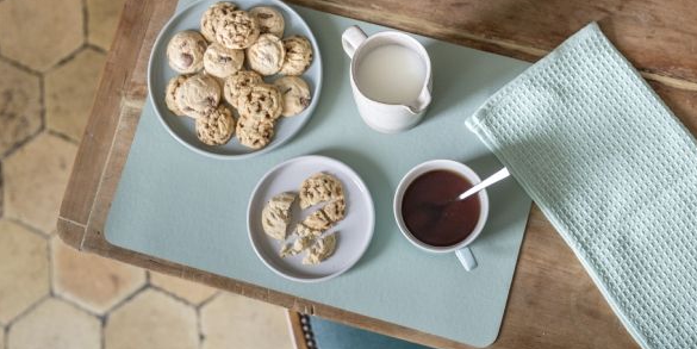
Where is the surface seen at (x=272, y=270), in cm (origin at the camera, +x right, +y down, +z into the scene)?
(-10, 12, 78)

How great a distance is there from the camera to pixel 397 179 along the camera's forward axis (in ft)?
2.59

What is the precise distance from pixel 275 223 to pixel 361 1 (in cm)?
32

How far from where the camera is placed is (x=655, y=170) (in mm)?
766

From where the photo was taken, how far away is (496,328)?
0.76 metres

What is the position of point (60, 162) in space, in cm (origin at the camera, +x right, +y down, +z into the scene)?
(-69, -3, 148)

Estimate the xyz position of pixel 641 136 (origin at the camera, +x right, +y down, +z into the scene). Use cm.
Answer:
(36, -5, 77)

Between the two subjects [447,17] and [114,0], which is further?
[114,0]

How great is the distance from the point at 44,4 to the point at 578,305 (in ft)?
4.59

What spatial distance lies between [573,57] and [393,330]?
0.41 metres

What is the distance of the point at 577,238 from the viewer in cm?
76

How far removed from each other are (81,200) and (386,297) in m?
0.42

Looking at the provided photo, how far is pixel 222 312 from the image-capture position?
141cm

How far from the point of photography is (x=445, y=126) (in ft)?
2.61

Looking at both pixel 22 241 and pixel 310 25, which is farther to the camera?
pixel 22 241

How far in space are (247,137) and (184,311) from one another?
0.77 meters

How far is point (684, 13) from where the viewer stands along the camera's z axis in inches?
31.8

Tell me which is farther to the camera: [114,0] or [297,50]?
[114,0]

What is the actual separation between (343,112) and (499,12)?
24 cm

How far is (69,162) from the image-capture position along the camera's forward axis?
1.48 meters

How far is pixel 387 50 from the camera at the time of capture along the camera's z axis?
741mm
